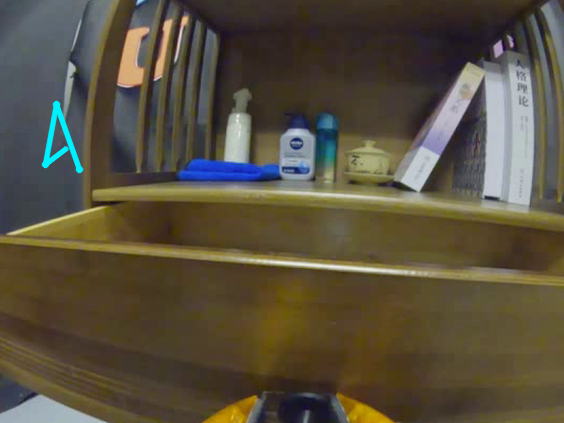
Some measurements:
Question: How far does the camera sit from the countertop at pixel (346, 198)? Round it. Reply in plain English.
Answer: I'd say 28 centimetres.

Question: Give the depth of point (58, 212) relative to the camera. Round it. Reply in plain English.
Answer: It's roughly 101 centimetres from the lens.

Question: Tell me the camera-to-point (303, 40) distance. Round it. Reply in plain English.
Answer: It's roughly 61 centimetres from the lens.

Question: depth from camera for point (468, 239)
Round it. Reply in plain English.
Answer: That's 35 centimetres.

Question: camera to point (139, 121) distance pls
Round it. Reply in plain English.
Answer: Point (139, 121) sits about 43 centimetres away.

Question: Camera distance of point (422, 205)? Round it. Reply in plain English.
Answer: It's 27 centimetres away.

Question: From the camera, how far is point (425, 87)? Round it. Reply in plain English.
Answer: Estimated at 57 centimetres.

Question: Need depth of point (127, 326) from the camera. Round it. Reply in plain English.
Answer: Its depth is about 16 centimetres.

